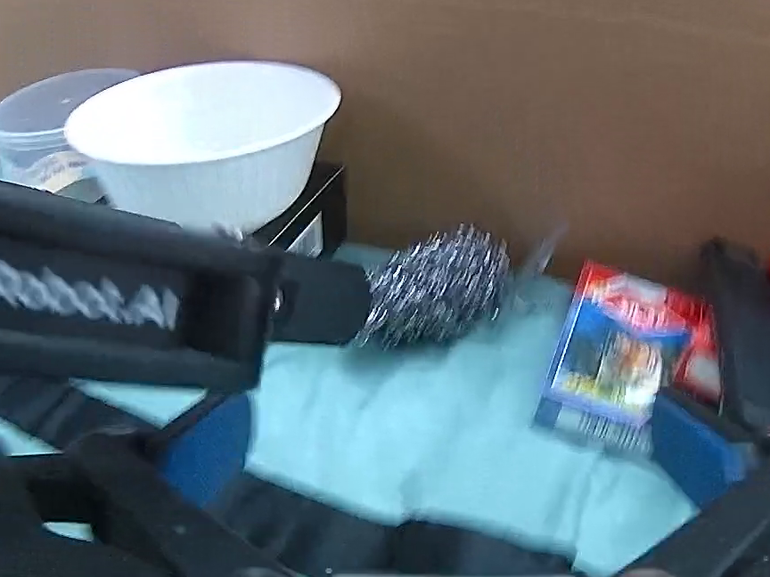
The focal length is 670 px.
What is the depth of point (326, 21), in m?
0.271
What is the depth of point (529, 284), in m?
0.297
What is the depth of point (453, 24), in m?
0.256
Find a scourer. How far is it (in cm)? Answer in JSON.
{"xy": [443, 286], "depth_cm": 24.2}
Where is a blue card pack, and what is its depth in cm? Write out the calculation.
Location: (601, 359)
Edges: (559, 342), (667, 379)
Size in pixels = sqrt((667 - 559)^2 + (379 - 342)^2) = 114 px
Actual size: about 4.2 cm
Distance from the camera = focal length * actual size / size in pixels = 670 * 4.2 / 114 = 24.7 cm
